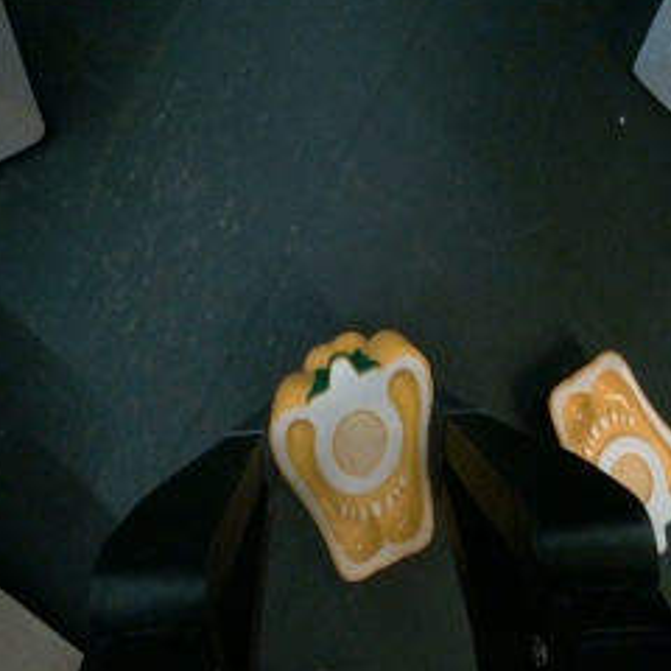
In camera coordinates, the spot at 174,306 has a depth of 0.173 m.
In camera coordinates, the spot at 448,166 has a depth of 0.174 m.
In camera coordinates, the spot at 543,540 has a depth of 0.071 m.
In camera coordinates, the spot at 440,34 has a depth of 0.170 m.
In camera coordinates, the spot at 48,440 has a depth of 0.173 m.
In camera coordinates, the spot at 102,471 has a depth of 0.175 m.
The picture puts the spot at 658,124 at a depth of 0.177 m.
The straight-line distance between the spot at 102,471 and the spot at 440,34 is 0.186 m.
